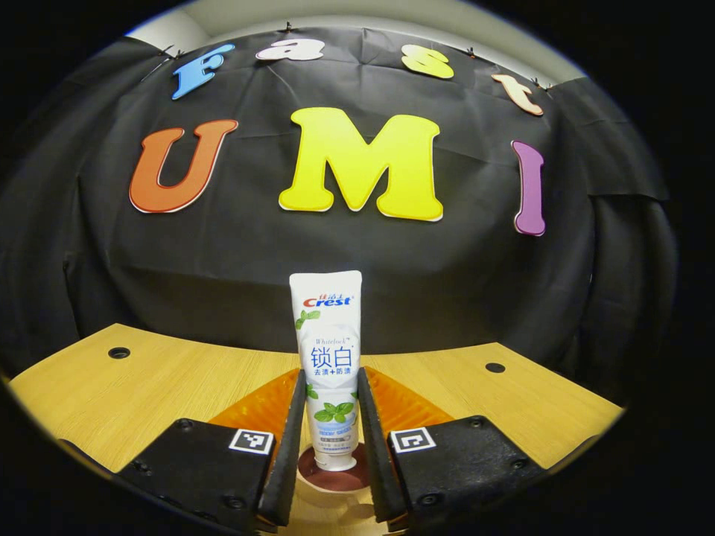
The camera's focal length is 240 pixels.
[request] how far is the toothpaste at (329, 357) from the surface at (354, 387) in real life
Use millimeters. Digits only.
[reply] 28
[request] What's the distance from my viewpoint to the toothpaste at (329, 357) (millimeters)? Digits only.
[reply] 124
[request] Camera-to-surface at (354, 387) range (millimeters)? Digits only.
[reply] 126
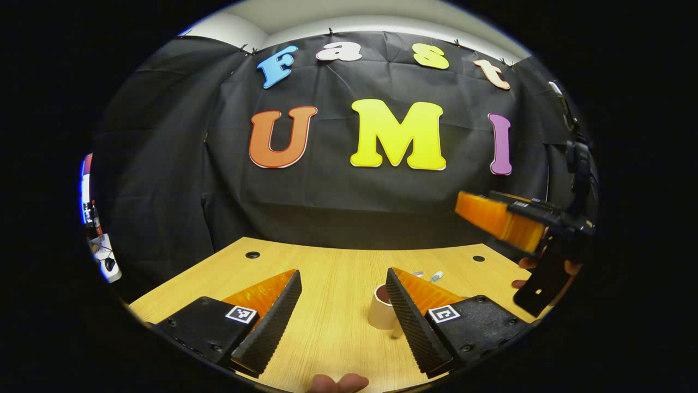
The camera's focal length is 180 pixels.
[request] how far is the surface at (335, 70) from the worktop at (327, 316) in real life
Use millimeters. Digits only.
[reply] 916
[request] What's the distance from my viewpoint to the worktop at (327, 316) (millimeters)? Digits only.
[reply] 263
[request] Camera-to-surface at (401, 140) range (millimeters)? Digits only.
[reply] 550
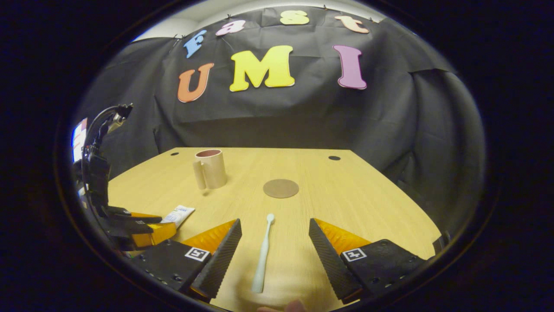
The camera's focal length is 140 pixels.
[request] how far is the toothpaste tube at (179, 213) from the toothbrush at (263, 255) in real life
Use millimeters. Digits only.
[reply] 198
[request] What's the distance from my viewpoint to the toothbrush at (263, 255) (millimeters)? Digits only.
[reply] 153
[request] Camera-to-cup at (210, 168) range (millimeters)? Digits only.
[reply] 315
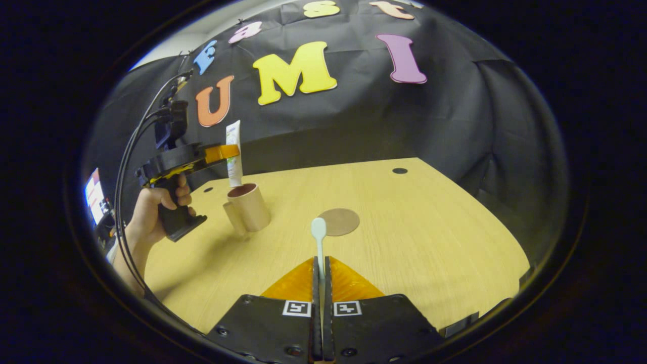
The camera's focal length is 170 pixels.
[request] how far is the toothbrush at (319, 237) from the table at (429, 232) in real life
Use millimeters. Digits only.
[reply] 222
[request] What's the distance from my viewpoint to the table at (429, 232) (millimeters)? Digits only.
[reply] 240
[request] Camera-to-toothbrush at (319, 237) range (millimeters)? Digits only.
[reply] 141
